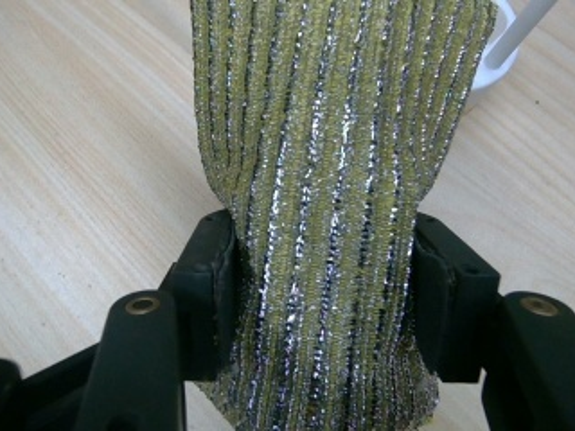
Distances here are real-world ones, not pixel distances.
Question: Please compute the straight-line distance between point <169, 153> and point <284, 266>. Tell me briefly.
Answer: About 12.3 cm, straight-line.

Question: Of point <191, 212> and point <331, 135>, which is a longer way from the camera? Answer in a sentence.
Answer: Point <191, 212> is more distant.

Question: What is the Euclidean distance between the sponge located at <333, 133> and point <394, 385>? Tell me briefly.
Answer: Estimated: 5.4 cm.

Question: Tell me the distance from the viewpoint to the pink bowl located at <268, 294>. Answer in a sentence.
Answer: There isn't a pink bowl in this view.

